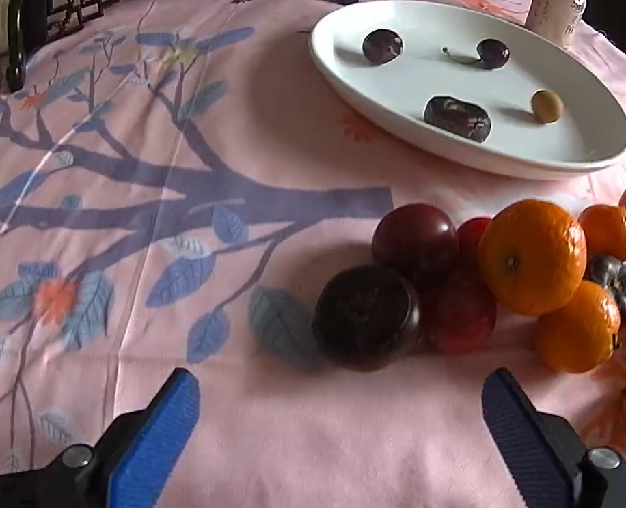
Is the spot at pixel x=489, y=459 more remote from the camera than the spot at pixel x=259, y=226? Reply YES or NO. Answer: NO
The spot at pixel x=338, y=341 from the spot at pixel x=130, y=63, distance? I need it in cm. No need to be exact. Write numbers in words. Answer: thirty centimetres
Which has more distance from the camera: the spot at pixel x=130, y=63 or the spot at pixel x=82, y=390? Answer: the spot at pixel x=130, y=63
Depth to the spot at pixel x=338, y=341, please. I need it in cm. No need to be exact. Write numbers in words. Answer: fifteen centimetres
i need the depth for the spot at pixel x=536, y=50
I need it in cm. No need to be exact. Write numbers in words. Answer: thirty-three centimetres
Determine the distance from the spot at pixel x=489, y=459 to the spot at pixel x=536, y=50. I need it in cm. No need to be exact. Write numbers in words. Answer: thirty-seven centimetres
Can you tell if the spot at pixel x=311, y=477 is more than 20 centimetres away from the camera? Reply YES or NO. Answer: NO
